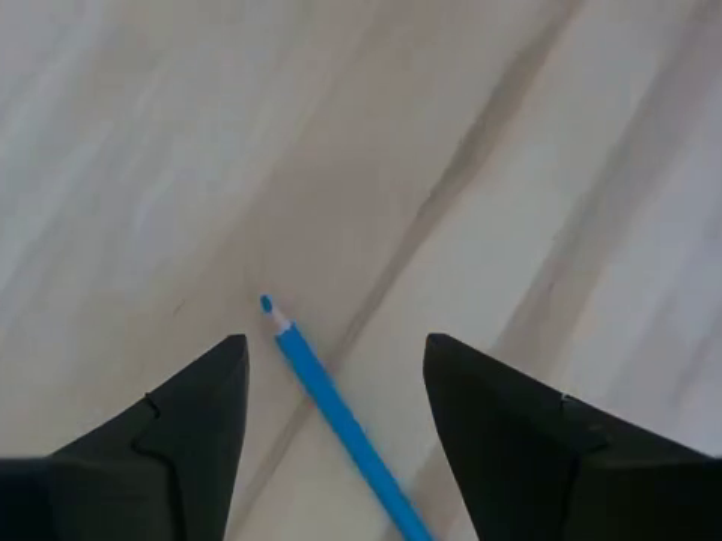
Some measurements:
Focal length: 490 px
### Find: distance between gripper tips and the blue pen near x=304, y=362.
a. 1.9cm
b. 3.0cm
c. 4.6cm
c.

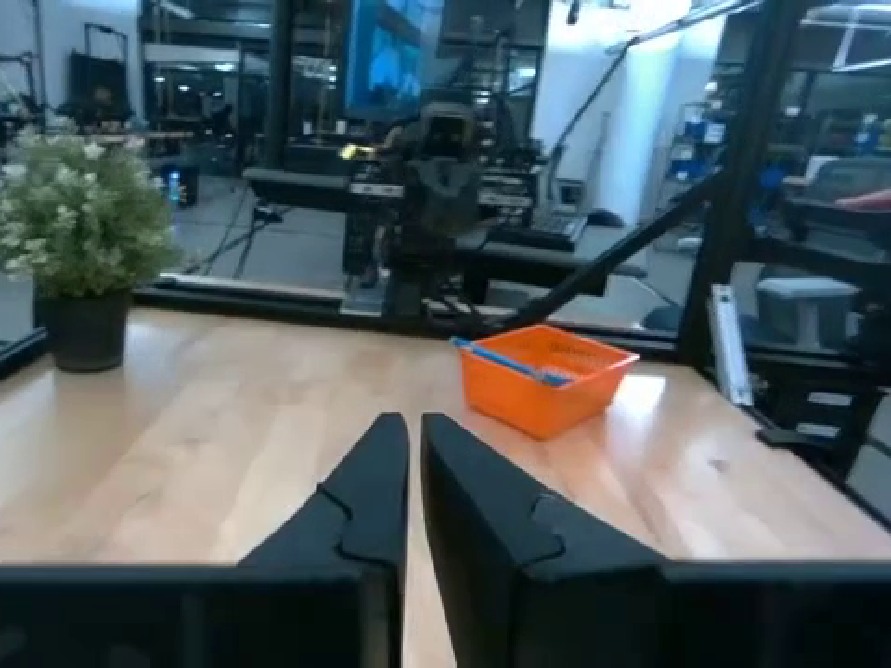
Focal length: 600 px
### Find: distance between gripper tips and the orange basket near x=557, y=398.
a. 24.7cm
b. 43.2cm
b.

